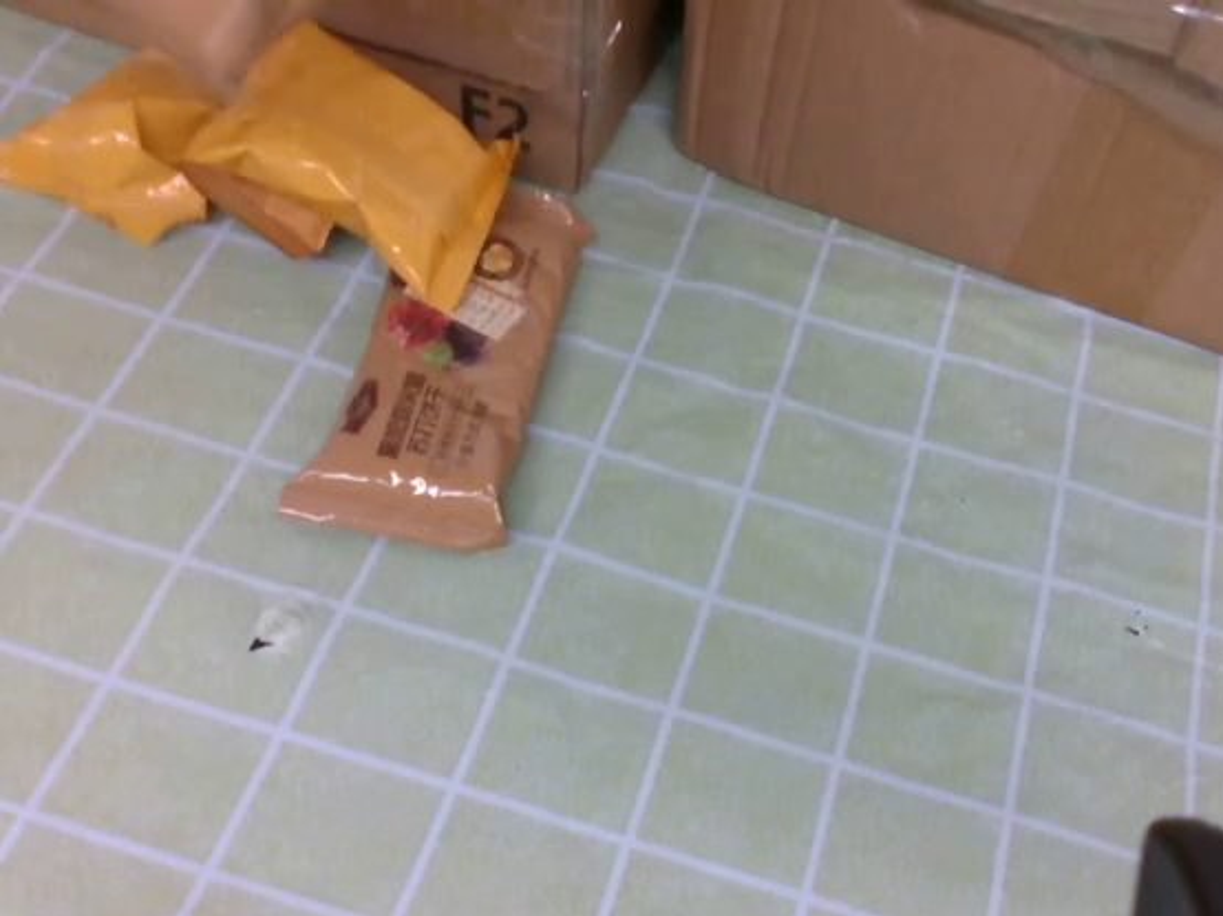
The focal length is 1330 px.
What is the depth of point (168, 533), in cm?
39.1
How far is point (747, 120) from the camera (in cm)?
48.3
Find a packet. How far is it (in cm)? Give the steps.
Location: (325, 131)
Edges: (243, 88), (486, 231)
Size in the image = √((486 - 243)² + (231 - 88)²) = 282 px
Actual size ≈ 8.7 cm
Depth = focal length · actual size / size in the image = 1330 · 8.7 / 282 = 41.0 cm
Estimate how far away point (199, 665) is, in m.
0.37
